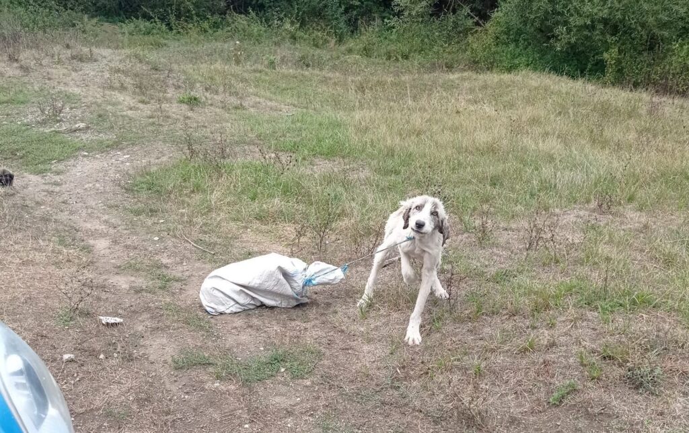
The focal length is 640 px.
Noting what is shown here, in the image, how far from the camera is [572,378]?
11.6ft

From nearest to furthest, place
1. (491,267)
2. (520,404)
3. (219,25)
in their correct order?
(520,404) < (491,267) < (219,25)

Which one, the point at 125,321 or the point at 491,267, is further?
the point at 491,267

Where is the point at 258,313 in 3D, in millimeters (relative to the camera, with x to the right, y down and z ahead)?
(-574, 651, 4309)

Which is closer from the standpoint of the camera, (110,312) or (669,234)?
(110,312)

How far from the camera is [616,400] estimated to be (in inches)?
133

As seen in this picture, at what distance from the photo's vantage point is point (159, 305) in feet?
14.2

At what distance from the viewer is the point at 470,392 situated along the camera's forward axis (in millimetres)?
3451

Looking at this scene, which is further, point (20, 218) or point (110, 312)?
point (20, 218)

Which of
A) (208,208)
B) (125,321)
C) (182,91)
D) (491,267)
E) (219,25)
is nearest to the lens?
(125,321)

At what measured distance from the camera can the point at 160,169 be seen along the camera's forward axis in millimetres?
6984

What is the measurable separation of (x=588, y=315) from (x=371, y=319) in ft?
4.57

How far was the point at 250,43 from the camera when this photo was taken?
17.2 m

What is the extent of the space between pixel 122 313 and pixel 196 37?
14.9 m

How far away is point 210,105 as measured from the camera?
10.3 m

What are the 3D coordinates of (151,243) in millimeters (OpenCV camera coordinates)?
(-1615, 222, 5375)

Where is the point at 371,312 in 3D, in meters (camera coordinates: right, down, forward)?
(0.18, 0.65, 4.36)

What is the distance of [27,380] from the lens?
167 centimetres

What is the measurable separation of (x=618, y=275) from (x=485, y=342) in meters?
1.36

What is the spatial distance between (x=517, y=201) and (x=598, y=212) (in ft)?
2.49

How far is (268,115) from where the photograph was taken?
9.88 meters

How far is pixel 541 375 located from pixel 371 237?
2263 millimetres

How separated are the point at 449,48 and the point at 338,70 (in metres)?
4.55
